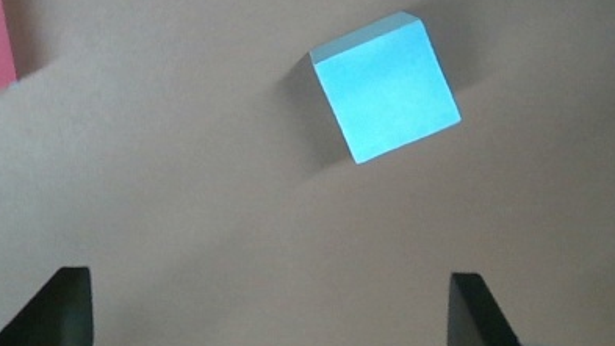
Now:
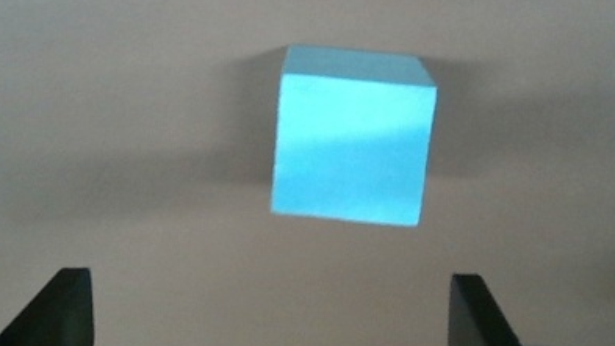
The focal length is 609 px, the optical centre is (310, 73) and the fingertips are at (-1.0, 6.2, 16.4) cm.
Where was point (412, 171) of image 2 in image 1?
[436, 83]
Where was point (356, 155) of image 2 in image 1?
[393, 93]
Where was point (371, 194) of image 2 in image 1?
[418, 115]
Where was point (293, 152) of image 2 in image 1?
[350, 115]
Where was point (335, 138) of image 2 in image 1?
[373, 89]
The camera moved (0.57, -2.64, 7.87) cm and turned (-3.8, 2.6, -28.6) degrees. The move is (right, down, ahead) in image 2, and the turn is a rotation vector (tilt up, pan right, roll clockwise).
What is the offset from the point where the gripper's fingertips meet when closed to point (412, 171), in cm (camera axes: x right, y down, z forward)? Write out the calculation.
Match in image 1: (436, 83)
Lens distortion: small
Without the rotation = (436, 83) rotated by (3.8, -2.6, 28.6) degrees = (398, 96)
Disparity in y = 96 - 171 = -75 px
Pixels from centre = 96 - 73 = 23 px
Depth = (focal length · move down - pixels from centre · move ahead) / disparity = (609 · (-2.64) - 23 · 7.87) / (-75) = (-1607.76 - 181.01) / (-75) = -1788.77 / (-75) = 23.9 cm
Right of the camera = (x - centre x) · depth / focal length = (412 - 310) · 23.9 / 609 = 4.0 cm
Down from the camera = (y - centre y) · depth / focal length = (171 - 73) · 23.9 / 609 = 3.8 cm
Offset = (right, down, depth) - fingertips = (4.0, 3.8, 23.9) - (-1.0, 6.2, 16.4) = (5.0, -2.4, 7.5) cm
Between the fingers? no
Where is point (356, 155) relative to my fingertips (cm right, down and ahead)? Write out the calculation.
Match in image 1: (393, 93)
Lens distortion: small
Without the rotation = (393, 93) rotated by (3.8, -2.6, 28.6) degrees = (356, 85)
Disparity in y = 85 - 155 = -70 px
Pixels from centre = 85 - 73 = 12 px
Depth = (focal length · move down - pixels from centre · move ahead) / disparity = (609 · (-2.64) - 12 · 7.87) / (-70) = (-1607.76 - 94.44) / (-70) = -1702.2 / (-70) = 24.3 cm
Right of the camera = (x - centre x) · depth / focal length = (356 - 310) · 24.3 / 609 = 1.8 cm
Down from the camera = (y - centre y) · depth / focal length = (155 - 73) · 24.3 / 609 = 3.3 cm
Offset = (right, down, depth) - fingertips = (1.8, 3.3, 24.3) - (-1.0, 6.2, 16.4) = (2.8, -2.9, 7.9) cm
Between the fingers? no
